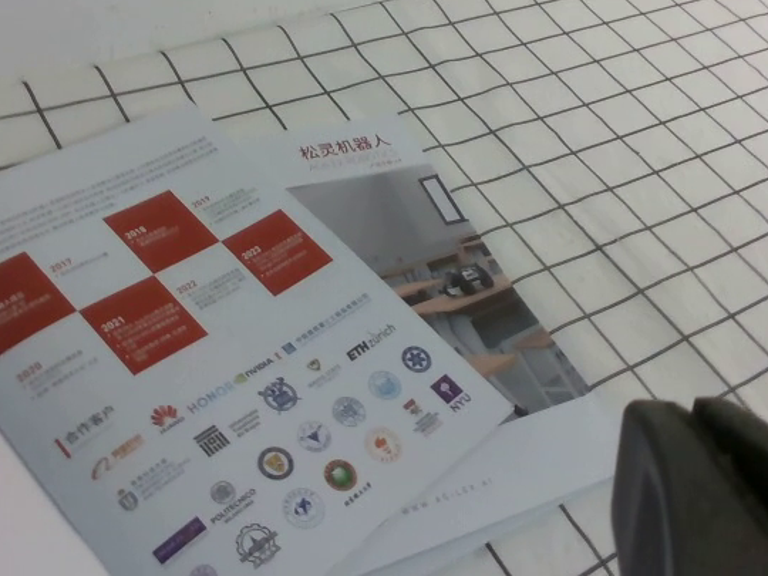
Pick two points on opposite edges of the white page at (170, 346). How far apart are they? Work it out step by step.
Physical size ≈ 21.2 cm
Edges: (29, 466), (318, 223)
Size in pixels = √((318 − 29)² + (466 − 223)²) = 378 px
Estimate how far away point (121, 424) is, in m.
0.404
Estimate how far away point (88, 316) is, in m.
0.440
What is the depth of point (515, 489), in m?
0.435
